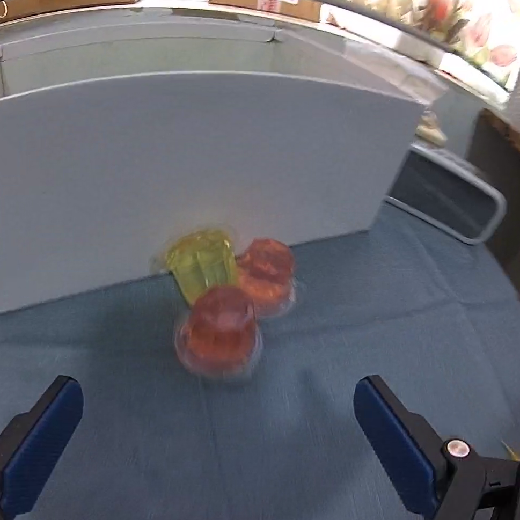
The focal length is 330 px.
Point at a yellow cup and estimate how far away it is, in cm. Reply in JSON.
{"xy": [203, 266], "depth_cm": 17.2}
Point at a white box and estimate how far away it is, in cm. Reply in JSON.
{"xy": [146, 169], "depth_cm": 13.7}
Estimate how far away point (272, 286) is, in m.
0.185
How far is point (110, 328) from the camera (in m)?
0.168
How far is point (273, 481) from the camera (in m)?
0.129
